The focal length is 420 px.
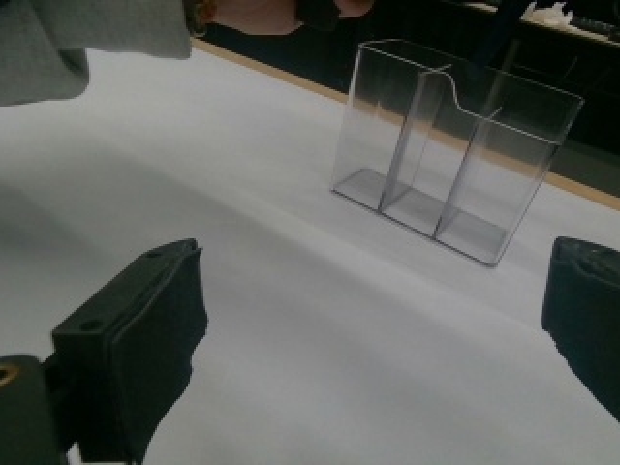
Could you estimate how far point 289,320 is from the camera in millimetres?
201

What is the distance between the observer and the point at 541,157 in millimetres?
217

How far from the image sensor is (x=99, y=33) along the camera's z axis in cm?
19.3

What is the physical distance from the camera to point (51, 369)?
0.208 feet

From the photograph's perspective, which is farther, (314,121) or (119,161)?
(314,121)

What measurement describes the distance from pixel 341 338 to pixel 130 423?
0.14 meters

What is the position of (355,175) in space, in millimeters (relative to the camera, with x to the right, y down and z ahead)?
(32, -39, 289)

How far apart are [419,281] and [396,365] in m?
0.07

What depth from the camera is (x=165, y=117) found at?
0.37m

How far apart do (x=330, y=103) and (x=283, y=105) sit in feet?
0.20

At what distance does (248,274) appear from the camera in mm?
222

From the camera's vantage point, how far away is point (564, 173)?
153.6 centimetres

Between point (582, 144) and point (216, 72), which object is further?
point (582, 144)

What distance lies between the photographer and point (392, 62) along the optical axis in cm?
24.1

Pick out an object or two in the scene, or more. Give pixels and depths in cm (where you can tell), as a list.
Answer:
- dark thin handle (496, 33)
- grey sleeve (43, 37): 18.5 cm
- clear holder (454, 146)
- white table (217, 194): 28.0 cm

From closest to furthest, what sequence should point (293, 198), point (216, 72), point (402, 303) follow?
point (402, 303) → point (293, 198) → point (216, 72)

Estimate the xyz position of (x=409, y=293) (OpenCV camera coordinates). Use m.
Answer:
(0.055, 0.034, 0.230)

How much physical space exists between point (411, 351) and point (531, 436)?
5.9 cm
